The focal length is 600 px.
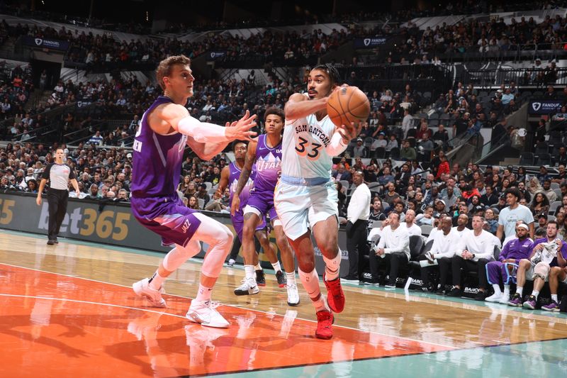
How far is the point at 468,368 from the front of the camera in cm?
434

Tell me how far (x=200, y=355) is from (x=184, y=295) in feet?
10.1

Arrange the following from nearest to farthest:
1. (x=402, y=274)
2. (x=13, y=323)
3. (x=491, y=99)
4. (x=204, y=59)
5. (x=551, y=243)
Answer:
(x=13, y=323)
(x=551, y=243)
(x=402, y=274)
(x=491, y=99)
(x=204, y=59)

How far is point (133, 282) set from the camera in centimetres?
778

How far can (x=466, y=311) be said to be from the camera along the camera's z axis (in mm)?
8320

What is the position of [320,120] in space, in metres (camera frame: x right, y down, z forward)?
(0.33, -0.63, 5.52)

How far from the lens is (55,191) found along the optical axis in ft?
44.8

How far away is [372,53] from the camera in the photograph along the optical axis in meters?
30.8

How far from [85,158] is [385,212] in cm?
1495

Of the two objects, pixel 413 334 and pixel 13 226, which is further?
pixel 13 226

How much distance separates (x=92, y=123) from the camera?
31578mm

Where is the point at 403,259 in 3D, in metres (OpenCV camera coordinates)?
(2.28, 1.33, 11.45)

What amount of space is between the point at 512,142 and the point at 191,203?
956 cm

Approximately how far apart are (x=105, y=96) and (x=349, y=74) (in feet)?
51.1

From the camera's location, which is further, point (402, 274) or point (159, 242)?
point (159, 242)

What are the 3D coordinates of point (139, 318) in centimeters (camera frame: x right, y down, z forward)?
(-123, 111, 520)

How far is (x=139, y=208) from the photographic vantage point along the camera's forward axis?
17.0 feet

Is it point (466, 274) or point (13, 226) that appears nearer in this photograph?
point (466, 274)

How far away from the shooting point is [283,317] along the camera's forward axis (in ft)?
20.1

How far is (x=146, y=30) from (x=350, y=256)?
1476 inches

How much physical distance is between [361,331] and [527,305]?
5.03 metres

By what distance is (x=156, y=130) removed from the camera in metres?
4.96

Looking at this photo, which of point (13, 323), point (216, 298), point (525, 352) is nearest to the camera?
point (13, 323)
